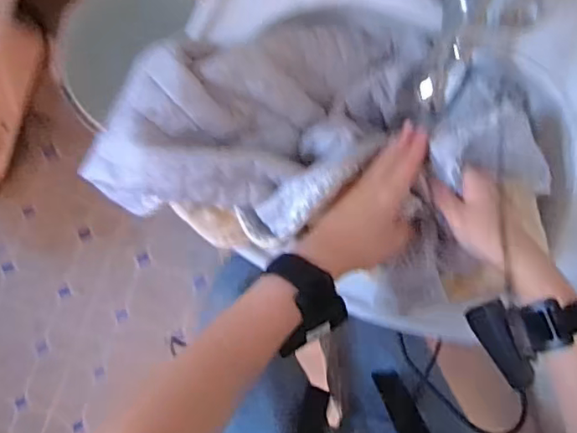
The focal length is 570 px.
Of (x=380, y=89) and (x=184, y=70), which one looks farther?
(x=380, y=89)

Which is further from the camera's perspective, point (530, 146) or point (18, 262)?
point (18, 262)

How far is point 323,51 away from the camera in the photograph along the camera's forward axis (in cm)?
55.9

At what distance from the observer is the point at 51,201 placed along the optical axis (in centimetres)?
137.4

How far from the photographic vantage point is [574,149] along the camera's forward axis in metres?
0.572

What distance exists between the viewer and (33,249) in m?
1.384

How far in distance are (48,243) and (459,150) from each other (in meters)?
1.153

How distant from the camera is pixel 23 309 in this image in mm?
1388

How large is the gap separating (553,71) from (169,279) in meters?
1.044

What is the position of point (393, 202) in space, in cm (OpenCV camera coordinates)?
(9.0, -1.3, 49.0)

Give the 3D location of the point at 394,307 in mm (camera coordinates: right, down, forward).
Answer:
(103, 88, 555)

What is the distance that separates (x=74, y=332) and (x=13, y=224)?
0.305 meters

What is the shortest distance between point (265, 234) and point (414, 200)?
5.83 inches

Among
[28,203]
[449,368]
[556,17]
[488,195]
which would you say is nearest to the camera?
[488,195]

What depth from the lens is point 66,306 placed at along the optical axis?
1384 mm

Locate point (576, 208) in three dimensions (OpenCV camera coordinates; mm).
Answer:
(293, -8, 581)

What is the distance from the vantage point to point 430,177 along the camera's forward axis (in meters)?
0.517

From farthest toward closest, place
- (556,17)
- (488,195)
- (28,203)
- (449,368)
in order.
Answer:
(28,203), (449,368), (556,17), (488,195)

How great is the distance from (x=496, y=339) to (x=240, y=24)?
0.383 m

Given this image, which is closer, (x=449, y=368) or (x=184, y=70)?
(x=184, y=70)

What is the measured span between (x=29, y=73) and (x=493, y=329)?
120.0cm

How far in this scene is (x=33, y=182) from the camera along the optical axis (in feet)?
4.499

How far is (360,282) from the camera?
0.558m
